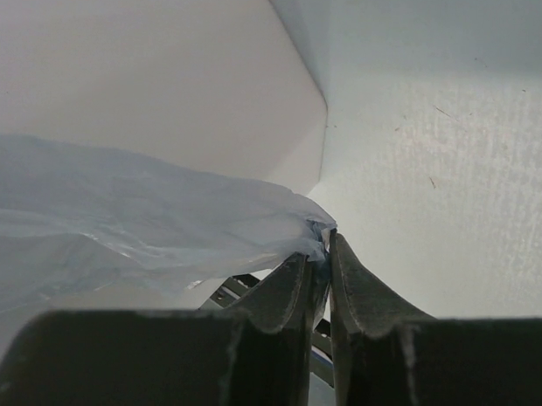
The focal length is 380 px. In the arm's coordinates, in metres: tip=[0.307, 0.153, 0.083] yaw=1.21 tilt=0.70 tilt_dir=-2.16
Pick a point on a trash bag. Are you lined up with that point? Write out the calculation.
Trash bag: at (81, 218)
Going straight down, the gripper lands at: (413, 153)
Gap right in the image ≈ -0.051 m
Gap up in the image ≈ 0.027 m, after correcting for the viewing angle (in raw pixels, the point is below the landing spot)
Image right, in the arm's axes = (cos(yaw), sin(yaw)) = (cos(1.21), sin(1.21)) = (0.353, 0.936)
Image up, in the arm's axes = (-sin(yaw), cos(yaw)) = (-0.936, 0.353)
Move = gap right × image right + gap up × image up = -0.051 × (0.353, 0.936) + 0.027 × (-0.936, 0.353) = (-0.043, -0.038) m
Target = tip + move = (0.307, 0.153) + (-0.043, -0.038) = (0.264, 0.115) m
Distance to move = √((-0.043)² + (-0.038)²) = 0.057 m
Lined up (within 0.02 m)? 0.057 ≥ 0.02, so no
